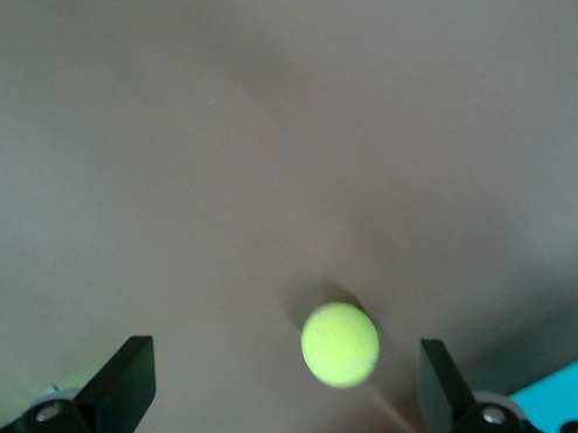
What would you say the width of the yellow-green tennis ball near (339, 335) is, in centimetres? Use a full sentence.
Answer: Side to side, the width of the yellow-green tennis ball near (339, 335) is about 6.6 cm.
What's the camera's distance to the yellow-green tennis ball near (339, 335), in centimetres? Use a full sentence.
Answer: Looking through the camera, the yellow-green tennis ball near (339, 335) is about 37.4 cm away.
